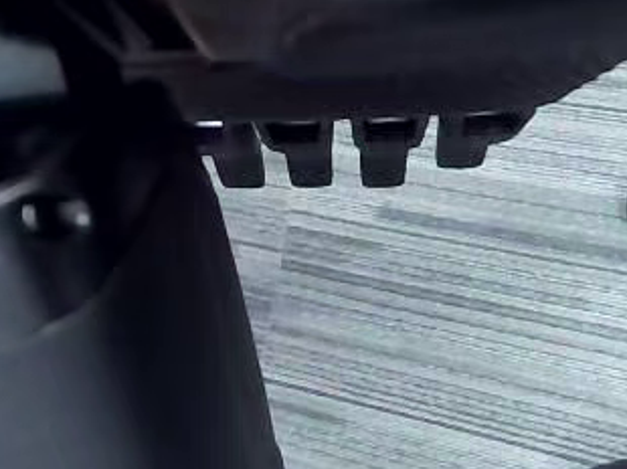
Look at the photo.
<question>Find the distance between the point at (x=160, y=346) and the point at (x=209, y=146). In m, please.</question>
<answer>Straight line: 0.048 m.</answer>
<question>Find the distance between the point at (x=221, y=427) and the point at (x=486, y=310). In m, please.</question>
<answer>Straight line: 0.535 m.</answer>
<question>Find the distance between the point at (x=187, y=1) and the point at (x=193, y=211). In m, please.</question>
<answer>Straight line: 0.021 m.</answer>
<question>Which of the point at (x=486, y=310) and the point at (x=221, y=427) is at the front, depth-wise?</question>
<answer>I'd say the point at (x=221, y=427).</answer>
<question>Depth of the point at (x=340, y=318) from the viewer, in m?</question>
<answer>0.602 m or so.</answer>
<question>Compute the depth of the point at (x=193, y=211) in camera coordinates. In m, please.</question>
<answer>I'd say 0.063 m.</answer>
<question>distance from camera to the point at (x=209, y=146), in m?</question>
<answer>Its depth is about 0.097 m.</answer>
